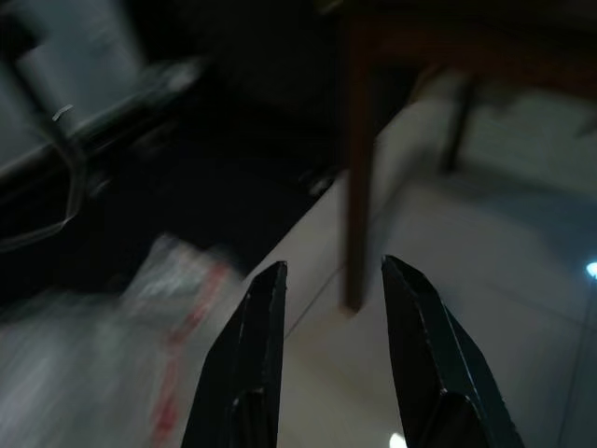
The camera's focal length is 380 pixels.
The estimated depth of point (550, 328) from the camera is 34 inches.
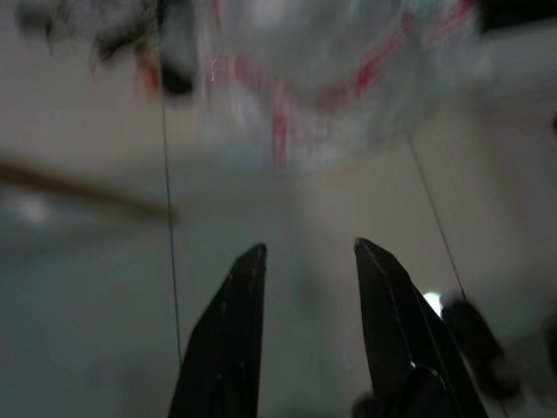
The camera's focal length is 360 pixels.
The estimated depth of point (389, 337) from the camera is 3 inches.
